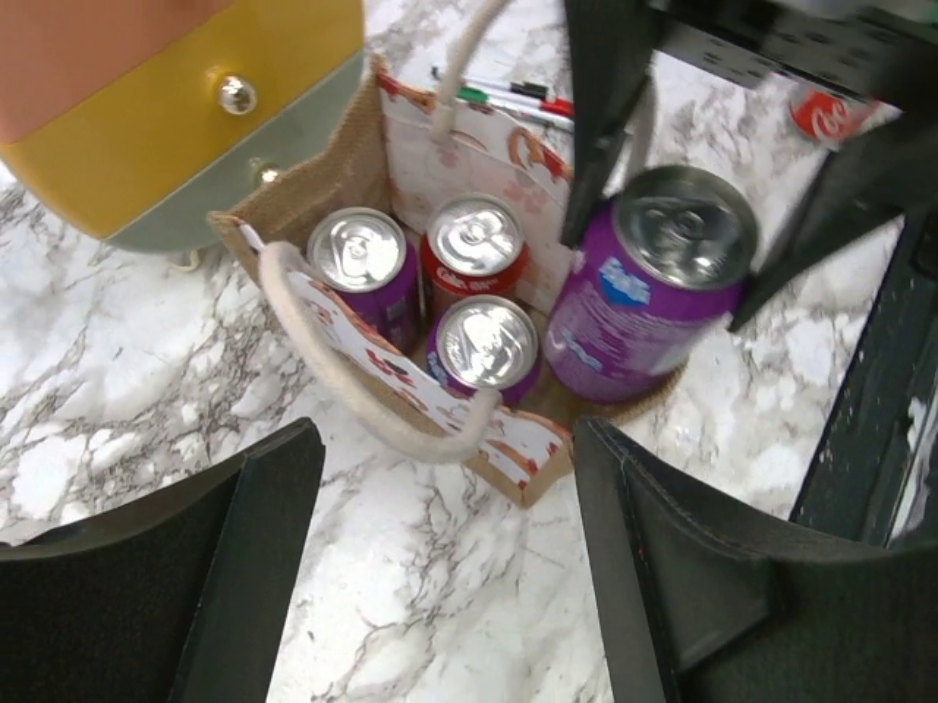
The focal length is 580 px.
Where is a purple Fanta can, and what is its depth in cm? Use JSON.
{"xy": [663, 259], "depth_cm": 20.0}
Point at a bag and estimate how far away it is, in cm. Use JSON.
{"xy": [408, 150], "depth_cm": 36.0}
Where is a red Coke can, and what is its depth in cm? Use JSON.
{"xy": [828, 117], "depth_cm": 47.9}
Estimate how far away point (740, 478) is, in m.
0.408
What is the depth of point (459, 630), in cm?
36.6
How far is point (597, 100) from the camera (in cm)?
17.5
